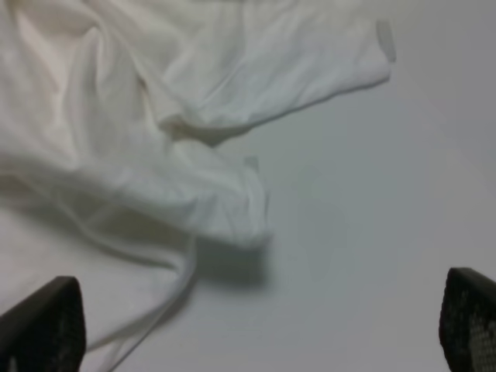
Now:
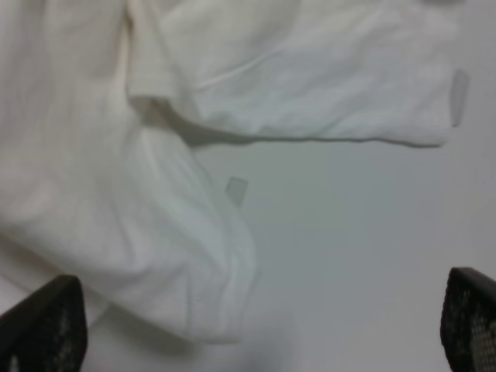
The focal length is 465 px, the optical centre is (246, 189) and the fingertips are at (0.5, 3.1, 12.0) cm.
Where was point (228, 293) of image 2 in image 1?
[251, 206]
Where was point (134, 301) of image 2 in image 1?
[195, 224]
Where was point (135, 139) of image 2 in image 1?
[170, 148]
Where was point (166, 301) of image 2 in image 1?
[214, 220]
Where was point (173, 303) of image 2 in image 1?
[218, 220]
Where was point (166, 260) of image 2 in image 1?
[203, 193]
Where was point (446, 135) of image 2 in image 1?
[388, 69]
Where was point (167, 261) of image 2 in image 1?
[204, 193]
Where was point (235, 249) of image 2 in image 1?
[249, 183]
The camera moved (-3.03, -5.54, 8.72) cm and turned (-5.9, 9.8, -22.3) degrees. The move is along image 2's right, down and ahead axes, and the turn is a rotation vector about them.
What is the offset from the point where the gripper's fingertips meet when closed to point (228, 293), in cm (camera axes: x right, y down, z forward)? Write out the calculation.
In image 1: (251, 206)
Lens distortion: small
Corrected for the turn = (251, 206) rotated by (5.9, -9.8, 22.3) degrees = (175, 144)
Disparity in y = 144 - 293 = -149 px
Pixels from centre = 144 - 189 = -45 px
Depth = (focal length · move down - pixels from centre · move ahead) / disparity = (465 · (-5.54) - (-45) · 8.72) / (-149) = (-2576.1 - (-392.4)) / (-149) = -2183.7 / (-149) = 14.7 cm
Right of the camera = (x - centre x) · depth / focal length = (228 - 246) · 14.7 / 465 = -0.6 cm
Down from the camera = (y - centre y) · depth / focal length = (293 - 189) · 14.7 / 465 = 3.3 cm
Offset = (right, down, depth) - fingertips = (-0.6, 3.3, 14.7) - (0.5, 3.1, 12.0) = (-1.1, 0.2, 2.7) cm
Between the fingers? no
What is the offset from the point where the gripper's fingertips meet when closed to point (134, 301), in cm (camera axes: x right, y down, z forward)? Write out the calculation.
In image 1: (195, 224)
Lens distortion: small
Corrected for the turn = (195, 224) rotated by (5.9, -9.8, 22.3) degrees = (114, 139)
Disparity in y = 139 - 301 = -162 px
Pixels from centre = 139 - 189 = -50 px
Depth = (focal length · move down - pixels from centre · move ahead) / disparity = (465 · (-5.54) - (-50) · 8.72) / (-162) = (-2576.1 - (-436)) / (-162) = -2140.1 / (-162) = 13.2 cm
Right of the camera = (x - centre x) · depth / focal length = (134 - 246) · 13.2 / 465 = -3.2 cm
Down from the camera = (y - centre y) · depth / focal length = (301 - 189) · 13.2 / 465 = 3.2 cm
Offset = (right, down, depth) - fingertips = (-3.2, 3.2, 13.2) - (0.5, 3.1, 12.0) = (-3.7, 0.1, 1.2) cm
Between the fingers? maybe
